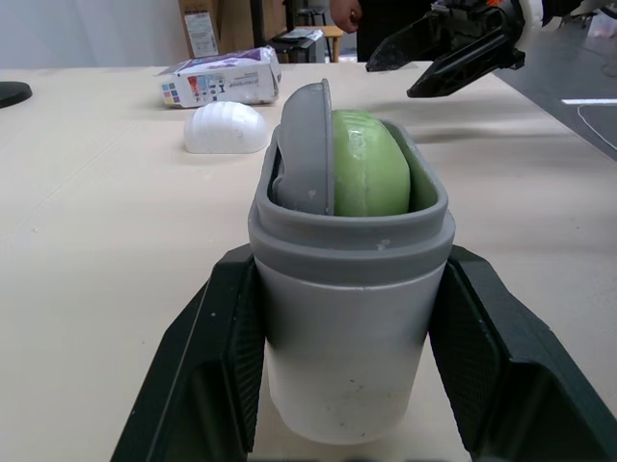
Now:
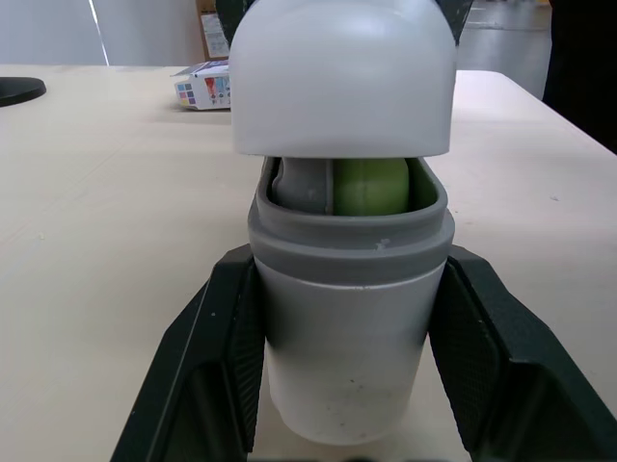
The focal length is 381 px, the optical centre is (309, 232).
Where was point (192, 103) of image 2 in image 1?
[176, 101]
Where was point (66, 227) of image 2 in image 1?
[60, 222]
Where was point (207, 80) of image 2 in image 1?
[190, 79]
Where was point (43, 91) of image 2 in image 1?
[29, 95]
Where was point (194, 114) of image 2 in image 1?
[179, 111]
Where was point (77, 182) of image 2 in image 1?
[68, 180]
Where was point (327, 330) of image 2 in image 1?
moved
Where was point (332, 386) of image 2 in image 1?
moved
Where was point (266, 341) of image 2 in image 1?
on the gripper
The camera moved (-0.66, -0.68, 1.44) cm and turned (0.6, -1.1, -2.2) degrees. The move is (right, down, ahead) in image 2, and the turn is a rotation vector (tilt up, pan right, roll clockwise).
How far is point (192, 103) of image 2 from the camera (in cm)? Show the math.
In image 1: (176, 101)
Lens distortion: small
With the camera's turn undone = (176, 101) rotated by (-0.6, 1.1, 2.2) degrees = (190, 101)
Disparity in x = 190 - 192 = -2 px, too small to triangulate
Depth ~ 36.5 cm
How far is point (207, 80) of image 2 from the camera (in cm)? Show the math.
In image 1: (190, 79)
Lens distortion: small
With the camera's turn undone = (190, 79) rotated by (-0.6, 1.1, 2.2) degrees = (204, 80)
Disparity in x = 204 - 207 = -3 px, too small to triangulate
Depth ~ 35.2 cm
